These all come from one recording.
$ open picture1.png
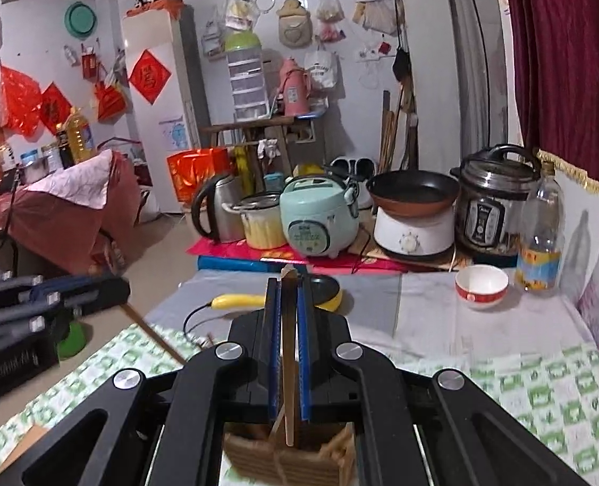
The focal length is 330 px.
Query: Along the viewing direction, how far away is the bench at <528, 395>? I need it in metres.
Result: 0.37 meters
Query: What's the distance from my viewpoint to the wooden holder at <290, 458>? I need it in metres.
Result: 0.28 meters
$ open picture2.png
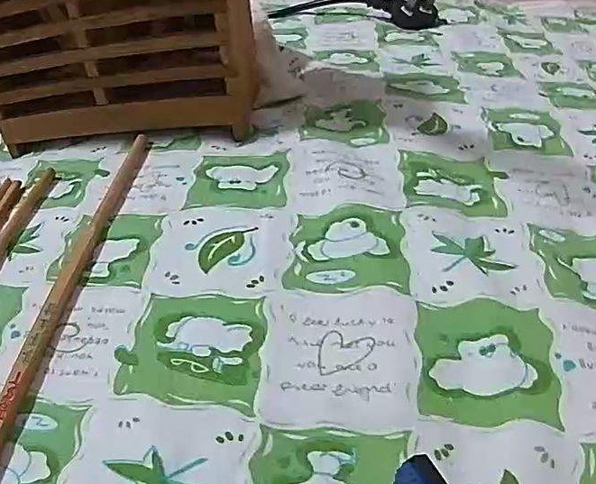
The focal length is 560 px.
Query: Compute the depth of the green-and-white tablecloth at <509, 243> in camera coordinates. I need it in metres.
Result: 0.20 meters
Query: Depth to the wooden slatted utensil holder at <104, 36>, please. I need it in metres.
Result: 0.25 meters
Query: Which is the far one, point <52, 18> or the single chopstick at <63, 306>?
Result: point <52, 18>
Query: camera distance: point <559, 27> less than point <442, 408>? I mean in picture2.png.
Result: nope
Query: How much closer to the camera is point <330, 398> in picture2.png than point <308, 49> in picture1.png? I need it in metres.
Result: 1.89 meters
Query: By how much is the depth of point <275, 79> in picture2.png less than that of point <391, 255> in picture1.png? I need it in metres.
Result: 0.53 meters
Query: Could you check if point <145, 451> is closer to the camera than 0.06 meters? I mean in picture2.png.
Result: nope
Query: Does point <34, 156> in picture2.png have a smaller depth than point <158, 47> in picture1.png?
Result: yep
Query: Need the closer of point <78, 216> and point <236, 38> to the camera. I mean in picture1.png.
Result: point <78, 216>
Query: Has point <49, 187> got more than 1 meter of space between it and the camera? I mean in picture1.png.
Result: yep
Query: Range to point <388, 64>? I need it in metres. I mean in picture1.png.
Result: 1.97 meters
